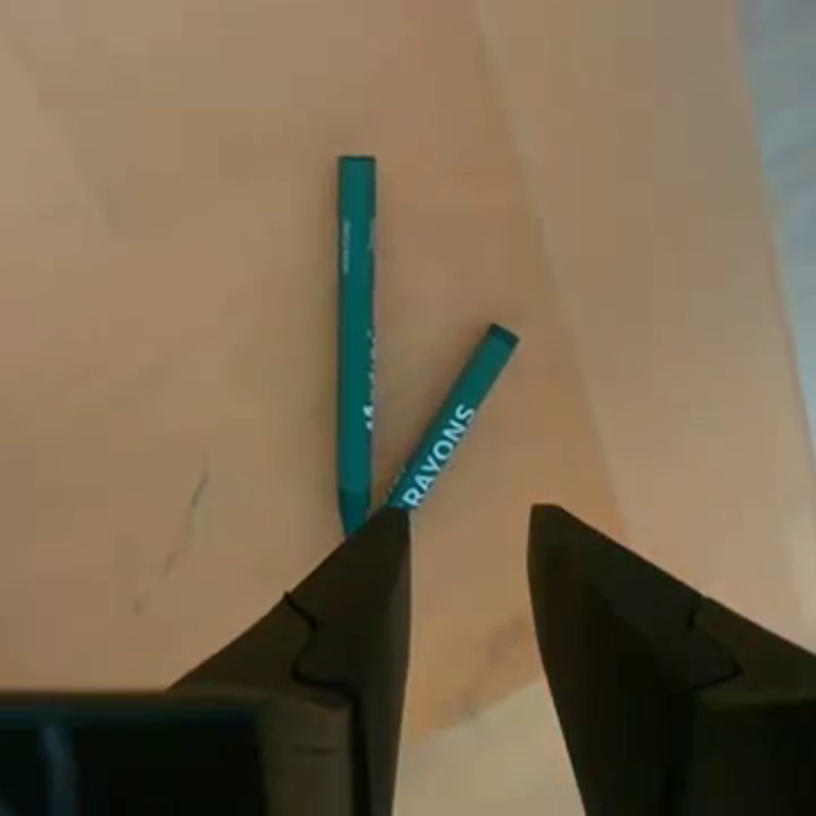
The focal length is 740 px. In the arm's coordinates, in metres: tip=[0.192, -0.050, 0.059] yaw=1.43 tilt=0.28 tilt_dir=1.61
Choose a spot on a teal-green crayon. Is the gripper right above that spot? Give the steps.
Teal-green crayon: pixel (452, 422)
Spot straight below the gripper: (372, 418)
Gap right in the image ≈ 0.019 m
Gap up in the image ≈ -0.002 m
Image right, in the arm's axes = (cos(yaw), sin(yaw)) = (cos(1.43), sin(1.43)) = (0.140, 0.990)
Image up, in the arm's axes = (-sin(yaw), cos(yaw)) = (-0.990, 0.140)
Move = gap right · image right + gap up · image up = 0.019 · (0.140, 0.990) + (-0.002) · (-0.990, 0.140) = (0.005, 0.019) m
New position = tip + move = (0.192, -0.050) + (0.005, 0.019) = (0.197, -0.031) m
Length of the move = √(0.005² + 0.019²) = 0.01965 m
Lined up (within 0.02 m)? 0.01965 < 0.02, so yes
